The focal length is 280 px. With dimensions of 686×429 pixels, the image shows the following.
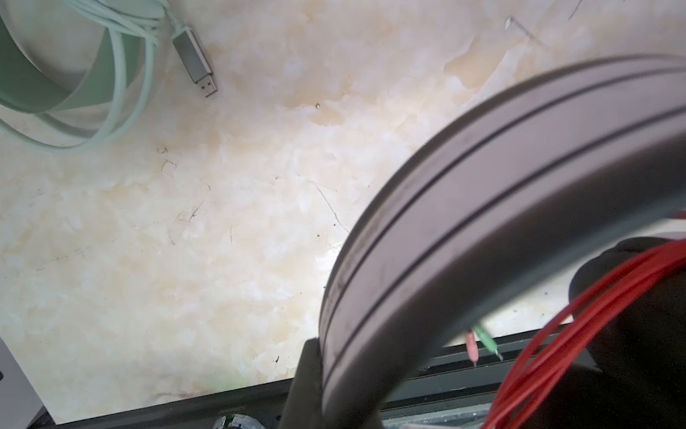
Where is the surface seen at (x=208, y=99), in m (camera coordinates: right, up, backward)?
(-0.112, 0.089, -0.220)

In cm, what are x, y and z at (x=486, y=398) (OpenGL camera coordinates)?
(13.4, -16.2, -28.7)

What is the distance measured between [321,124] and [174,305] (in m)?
0.227

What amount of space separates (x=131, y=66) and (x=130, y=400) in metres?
0.345

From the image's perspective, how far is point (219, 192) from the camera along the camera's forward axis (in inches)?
9.59

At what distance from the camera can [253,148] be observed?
230mm

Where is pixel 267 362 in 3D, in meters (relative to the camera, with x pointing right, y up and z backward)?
(-0.079, -0.142, -0.297)

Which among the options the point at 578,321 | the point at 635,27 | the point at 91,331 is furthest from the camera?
the point at 91,331

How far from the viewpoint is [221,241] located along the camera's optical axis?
0.847 feet

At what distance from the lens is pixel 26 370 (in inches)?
12.77

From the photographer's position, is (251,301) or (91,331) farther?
(91,331)

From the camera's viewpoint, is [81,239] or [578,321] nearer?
[578,321]

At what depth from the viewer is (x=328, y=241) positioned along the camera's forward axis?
0.252 meters

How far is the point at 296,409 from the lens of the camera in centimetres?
6.7

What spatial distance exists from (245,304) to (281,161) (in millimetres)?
139

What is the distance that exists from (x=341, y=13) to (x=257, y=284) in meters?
0.227

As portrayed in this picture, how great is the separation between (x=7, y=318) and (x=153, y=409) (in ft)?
0.619

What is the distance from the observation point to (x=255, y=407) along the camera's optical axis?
295 millimetres

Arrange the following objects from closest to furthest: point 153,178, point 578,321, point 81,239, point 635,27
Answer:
point 578,321 → point 635,27 → point 153,178 → point 81,239

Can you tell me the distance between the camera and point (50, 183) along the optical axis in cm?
25.1

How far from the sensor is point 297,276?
264 millimetres

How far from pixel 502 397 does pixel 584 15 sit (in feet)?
0.753

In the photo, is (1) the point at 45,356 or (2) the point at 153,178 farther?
(1) the point at 45,356
